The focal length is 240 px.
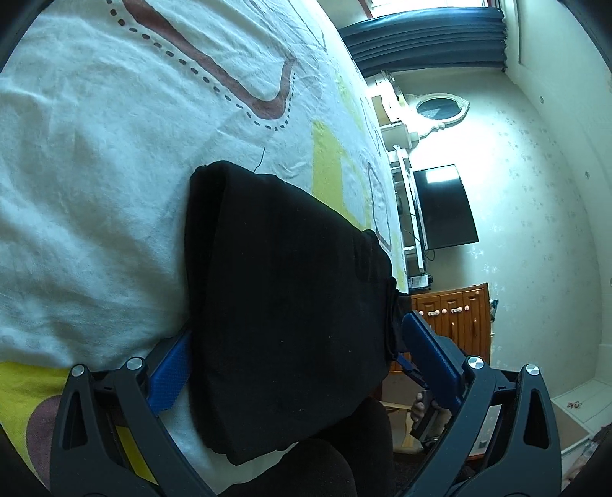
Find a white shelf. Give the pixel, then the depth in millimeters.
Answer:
(405, 183), 2022 millimeters

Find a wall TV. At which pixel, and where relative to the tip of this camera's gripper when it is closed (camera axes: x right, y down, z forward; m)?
(443, 206), offset (1.268, -0.408, 1.748)

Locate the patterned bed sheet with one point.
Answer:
(95, 172)

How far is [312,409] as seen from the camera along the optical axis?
0.443 feet

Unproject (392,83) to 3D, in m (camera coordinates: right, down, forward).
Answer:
(1.120, -2.124, 2.359)

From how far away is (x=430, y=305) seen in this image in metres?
1.591

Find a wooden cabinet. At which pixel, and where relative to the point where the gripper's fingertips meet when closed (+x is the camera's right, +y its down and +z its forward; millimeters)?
(454,317), offset (1132, 498, 1342)

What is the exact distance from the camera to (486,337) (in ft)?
4.255

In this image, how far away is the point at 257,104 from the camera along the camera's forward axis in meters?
0.168

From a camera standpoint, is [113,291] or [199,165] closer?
[113,291]

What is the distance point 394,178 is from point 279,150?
2344mm

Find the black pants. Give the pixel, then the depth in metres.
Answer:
(290, 290), 0.135 metres

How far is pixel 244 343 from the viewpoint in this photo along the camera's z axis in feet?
0.332

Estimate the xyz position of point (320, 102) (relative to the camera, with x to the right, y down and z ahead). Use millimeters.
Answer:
(23, -228, 320)

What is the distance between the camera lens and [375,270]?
338 mm

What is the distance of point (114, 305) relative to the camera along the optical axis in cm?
6.2

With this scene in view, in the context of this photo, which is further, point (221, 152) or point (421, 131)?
point (421, 131)

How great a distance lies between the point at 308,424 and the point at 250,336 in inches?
3.34

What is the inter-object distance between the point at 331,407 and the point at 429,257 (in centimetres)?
221.4

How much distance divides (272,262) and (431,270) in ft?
7.350

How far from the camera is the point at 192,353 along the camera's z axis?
3.35 inches

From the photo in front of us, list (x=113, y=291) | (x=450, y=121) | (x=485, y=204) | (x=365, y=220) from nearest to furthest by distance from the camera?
1. (x=113, y=291)
2. (x=365, y=220)
3. (x=485, y=204)
4. (x=450, y=121)
